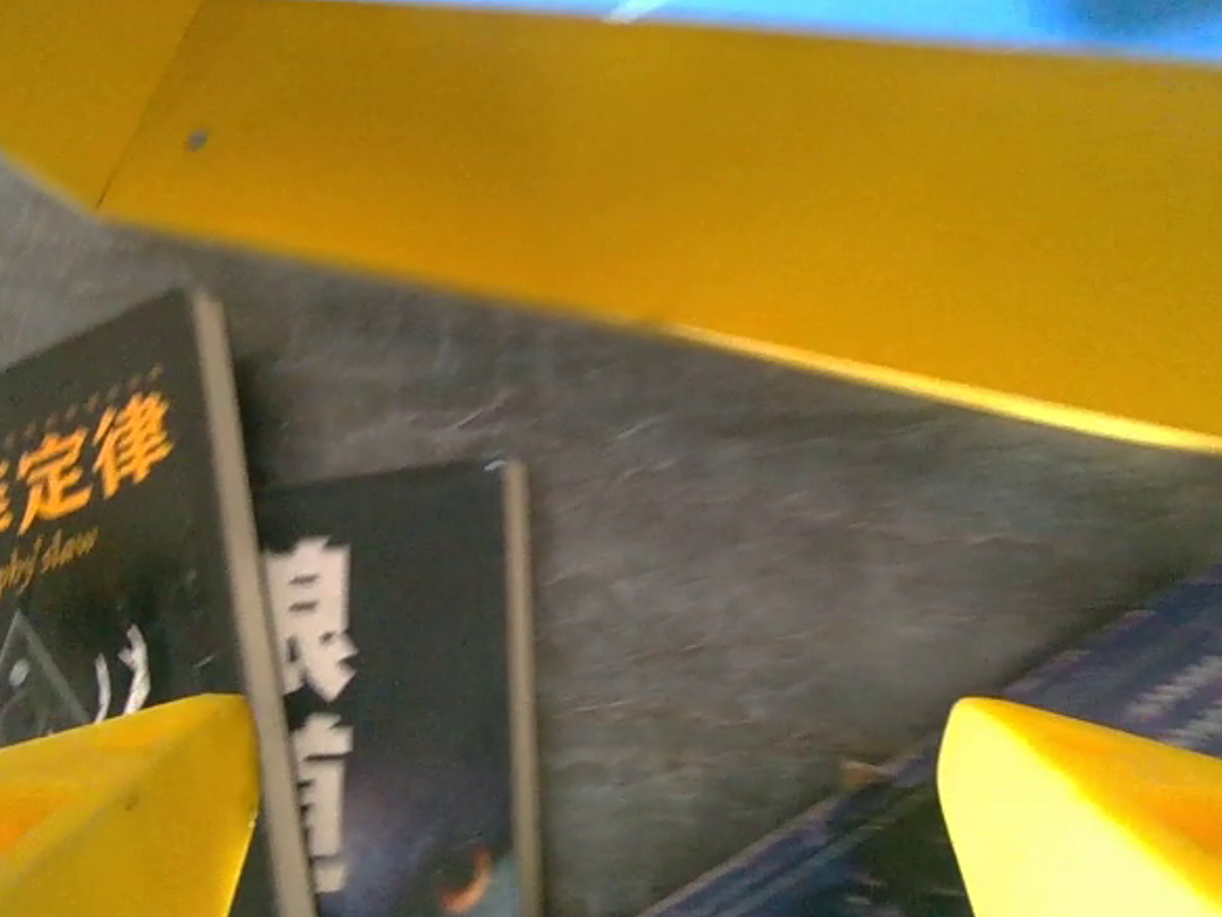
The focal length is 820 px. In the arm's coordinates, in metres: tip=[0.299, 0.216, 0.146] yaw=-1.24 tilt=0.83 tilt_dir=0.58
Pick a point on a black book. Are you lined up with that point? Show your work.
Black book: at (397, 567)
Spot straight below the gripper: (733, 726)
Gap right in the image ≈ -0.088 m
Gap up in the image ≈ 0.042 m
Image right, in the arm's axes = (cos(yaw), sin(yaw)) = (cos(-1.24), sin(-1.24)) = (0.325, -0.946)
Image up, in the arm's axes = (-sin(yaw), cos(yaw)) = (0.946, 0.325)
Move = gap right × image right + gap up × image up = -0.088 × (0.325, -0.946) + 0.042 × (0.946, 0.325) = (0.011, 0.097) m
Goal = tip + move = (0.299, 0.216) + (0.011, 0.097) = (0.310, 0.313) m
Distance to move = √(0.011² + 0.097²) = 0.098 m
Lined up (within 0.02 m)? 0.098 ≥ 0.02, so no
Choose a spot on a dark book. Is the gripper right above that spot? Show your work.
Dark book: at (863, 865)
Spot straight below the gripper: (733, 726)
Gap right in the image ≈ 0.029 m
Gap up in the image ≈ -0.028 m
Image right, in the arm's axes = (cos(yaw), sin(yaw)) = (cos(-1.24), sin(-1.24)) = (0.325, -0.946)
Image up, in the arm's axes = (-sin(yaw), cos(yaw)) = (0.946, 0.325)
Move = gap right × image right + gap up × image up = 0.029 × (0.325, -0.946) + (-0.028) × (0.946, 0.325) = (-0.017, -0.037) m
Goal = tip + move = (0.299, 0.216) + (-0.017, -0.037) = (0.282, 0.179) m
Distance to move = √((-0.017)² + (-0.037)²) = 0.041 m
Lined up (within 0.02 m)? 0.041 ≥ 0.02, so no
